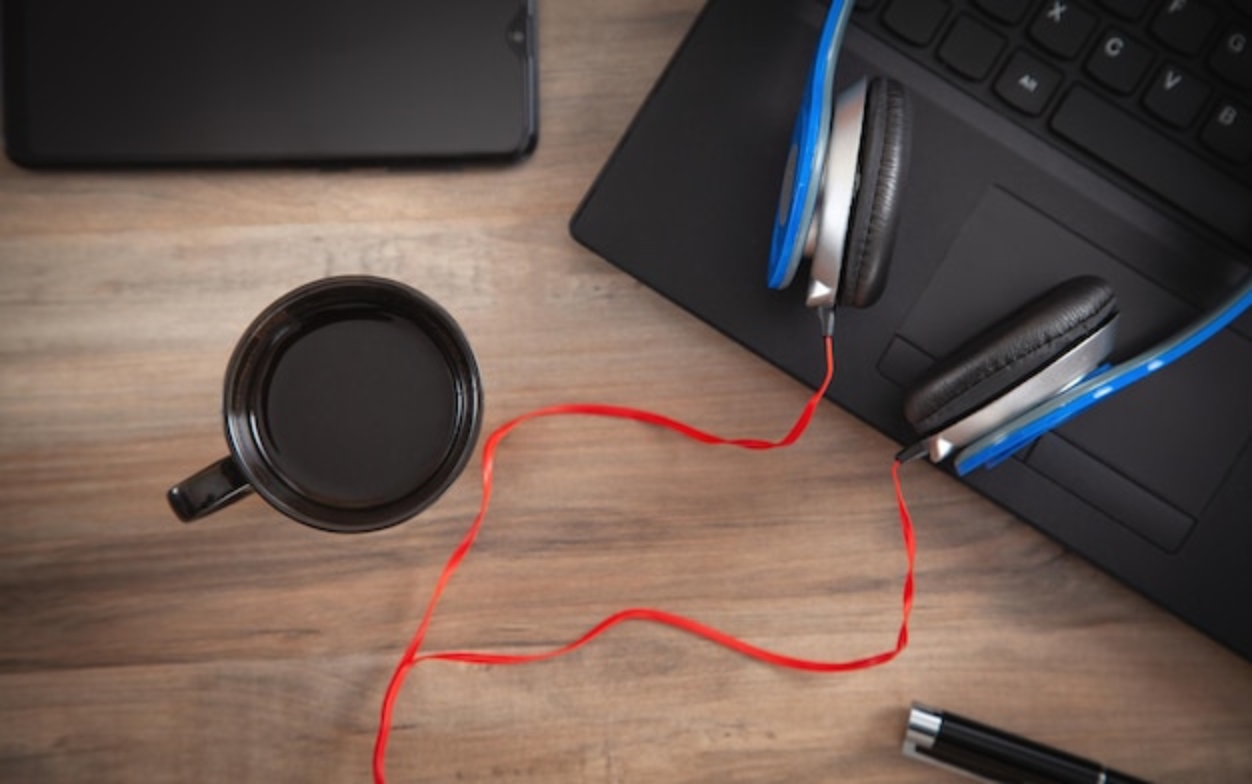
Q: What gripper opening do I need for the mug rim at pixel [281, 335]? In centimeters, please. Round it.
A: 8
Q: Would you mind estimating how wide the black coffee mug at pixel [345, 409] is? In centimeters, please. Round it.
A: 7
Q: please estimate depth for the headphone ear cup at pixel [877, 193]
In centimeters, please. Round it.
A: 50
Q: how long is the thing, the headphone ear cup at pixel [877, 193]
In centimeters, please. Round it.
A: 7
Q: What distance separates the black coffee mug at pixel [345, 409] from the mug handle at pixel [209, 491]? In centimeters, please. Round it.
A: 5
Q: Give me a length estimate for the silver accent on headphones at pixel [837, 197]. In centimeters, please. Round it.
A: 7
